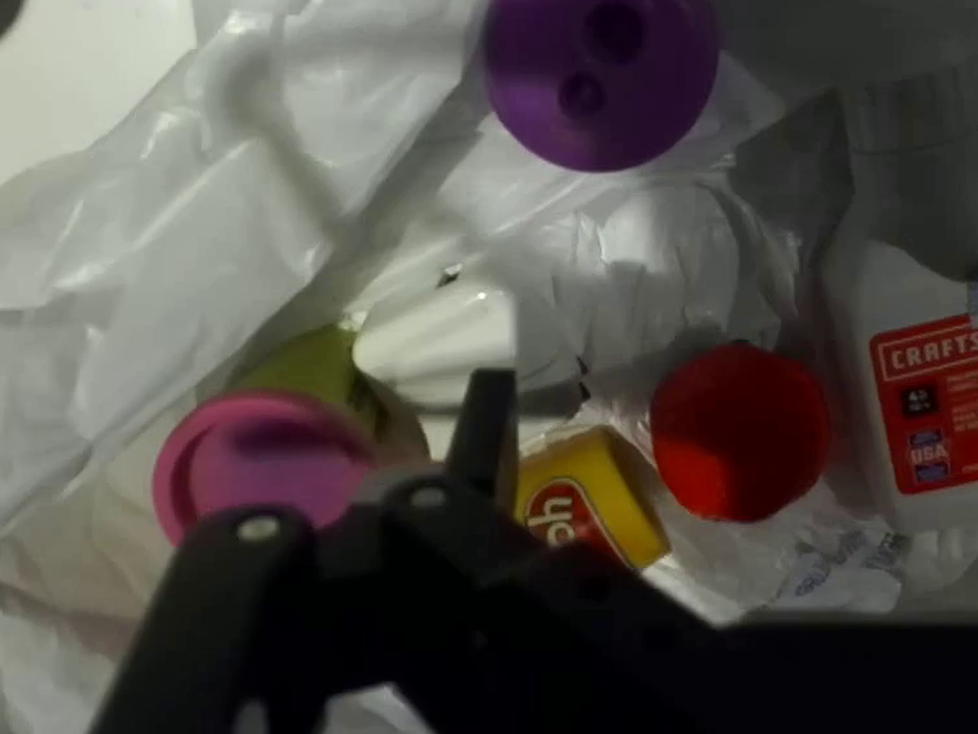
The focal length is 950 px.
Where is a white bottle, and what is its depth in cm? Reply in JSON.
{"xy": [968, 385], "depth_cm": 22.5}
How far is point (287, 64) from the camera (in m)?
0.180
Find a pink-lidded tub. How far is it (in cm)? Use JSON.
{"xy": [261, 449], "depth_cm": 20.9}
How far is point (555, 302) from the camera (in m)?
0.229
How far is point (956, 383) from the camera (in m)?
0.225
